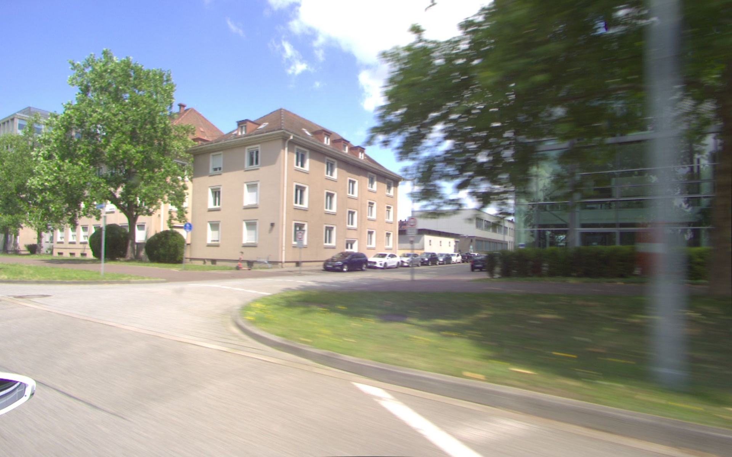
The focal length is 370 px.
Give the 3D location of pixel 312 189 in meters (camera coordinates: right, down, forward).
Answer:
(-4.63, -3.79, 32.00)

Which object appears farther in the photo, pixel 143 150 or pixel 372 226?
pixel 372 226

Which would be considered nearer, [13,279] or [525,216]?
[13,279]

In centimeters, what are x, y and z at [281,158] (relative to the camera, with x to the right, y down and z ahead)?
(-660, -577, 2901)

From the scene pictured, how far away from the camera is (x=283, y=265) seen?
94.7 feet

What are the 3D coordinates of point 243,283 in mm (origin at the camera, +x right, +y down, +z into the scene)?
(-5533, 2100, 16900)

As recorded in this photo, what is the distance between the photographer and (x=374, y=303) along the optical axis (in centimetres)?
954

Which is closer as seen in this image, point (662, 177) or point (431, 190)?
point (662, 177)

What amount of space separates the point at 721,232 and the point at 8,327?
14649 mm

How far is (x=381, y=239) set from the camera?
139 ft

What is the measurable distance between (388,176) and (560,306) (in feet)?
116

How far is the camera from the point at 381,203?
42.4 meters

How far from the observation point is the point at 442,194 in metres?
8.31

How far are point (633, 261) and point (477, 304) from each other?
35.8 feet

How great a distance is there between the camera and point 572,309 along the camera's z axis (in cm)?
819

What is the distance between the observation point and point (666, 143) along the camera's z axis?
142 inches

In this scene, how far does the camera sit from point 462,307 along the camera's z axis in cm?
835

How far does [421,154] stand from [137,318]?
7.65m

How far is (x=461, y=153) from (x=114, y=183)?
29567 mm

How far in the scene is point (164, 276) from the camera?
1971 centimetres

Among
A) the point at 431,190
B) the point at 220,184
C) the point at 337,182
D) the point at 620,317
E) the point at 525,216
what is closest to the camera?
the point at 620,317

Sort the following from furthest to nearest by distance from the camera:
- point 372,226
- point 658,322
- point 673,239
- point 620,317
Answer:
point 372,226
point 620,317
point 658,322
point 673,239

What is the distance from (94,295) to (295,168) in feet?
67.2
